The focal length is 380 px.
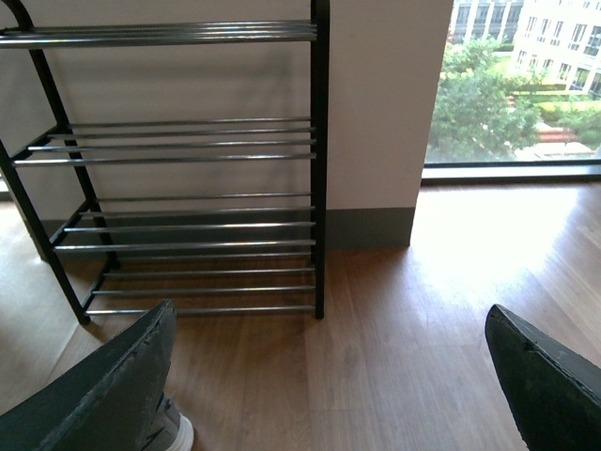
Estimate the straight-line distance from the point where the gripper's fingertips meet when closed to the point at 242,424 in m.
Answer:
0.57

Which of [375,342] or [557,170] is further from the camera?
[557,170]

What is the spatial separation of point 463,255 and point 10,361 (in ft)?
3.27

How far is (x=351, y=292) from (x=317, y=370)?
0.21 m

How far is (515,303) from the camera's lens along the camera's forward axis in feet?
2.61

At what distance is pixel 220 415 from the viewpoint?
1.966 ft

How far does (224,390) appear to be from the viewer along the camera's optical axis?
2.090 feet

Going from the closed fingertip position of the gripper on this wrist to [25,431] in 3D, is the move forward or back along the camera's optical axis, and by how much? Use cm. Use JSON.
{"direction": "back", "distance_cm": 4.4}

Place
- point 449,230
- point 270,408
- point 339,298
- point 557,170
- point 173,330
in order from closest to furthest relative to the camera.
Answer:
point 173,330
point 270,408
point 339,298
point 449,230
point 557,170

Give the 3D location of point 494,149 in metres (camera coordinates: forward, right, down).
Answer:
(1.339, 0.698, -0.289)

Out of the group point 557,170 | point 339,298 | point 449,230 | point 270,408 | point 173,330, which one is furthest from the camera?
point 557,170

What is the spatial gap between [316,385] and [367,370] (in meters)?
0.10

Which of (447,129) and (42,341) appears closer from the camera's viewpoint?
(42,341)

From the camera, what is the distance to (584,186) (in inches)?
50.97

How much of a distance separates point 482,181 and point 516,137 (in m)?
0.21

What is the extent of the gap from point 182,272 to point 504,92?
1171 mm

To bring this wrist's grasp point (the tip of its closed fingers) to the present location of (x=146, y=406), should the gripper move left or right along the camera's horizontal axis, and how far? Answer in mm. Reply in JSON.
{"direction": "left", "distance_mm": 43}

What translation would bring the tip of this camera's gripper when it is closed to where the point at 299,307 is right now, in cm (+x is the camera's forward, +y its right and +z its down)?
(67.3, -1.1, 13.8)

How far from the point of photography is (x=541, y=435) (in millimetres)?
78

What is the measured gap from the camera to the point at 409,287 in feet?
2.76

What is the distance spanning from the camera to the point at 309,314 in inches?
30.59

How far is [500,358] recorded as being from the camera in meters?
0.09

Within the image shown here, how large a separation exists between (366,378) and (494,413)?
0.679ft

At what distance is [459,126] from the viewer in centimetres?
128.8

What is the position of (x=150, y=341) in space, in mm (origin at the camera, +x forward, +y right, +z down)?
(83, -33, 25)

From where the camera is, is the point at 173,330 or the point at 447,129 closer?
the point at 173,330

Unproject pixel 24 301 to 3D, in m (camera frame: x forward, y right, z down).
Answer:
(0.803, -0.598, 0.154)
